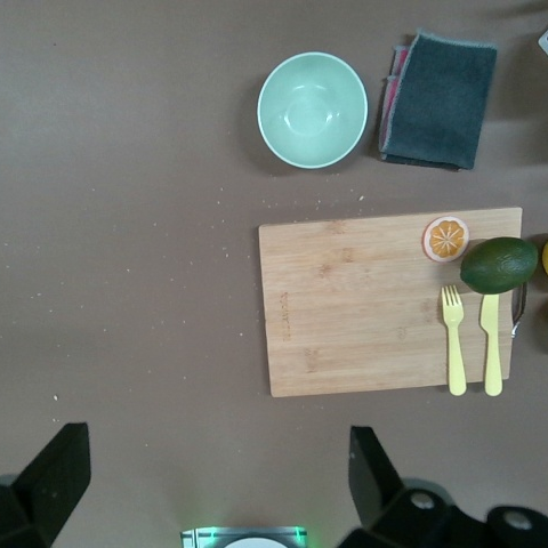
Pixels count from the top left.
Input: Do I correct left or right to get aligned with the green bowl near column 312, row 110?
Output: right
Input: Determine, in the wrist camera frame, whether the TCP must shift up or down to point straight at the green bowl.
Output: up
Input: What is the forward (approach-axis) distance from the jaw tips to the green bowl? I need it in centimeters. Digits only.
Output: 37.9
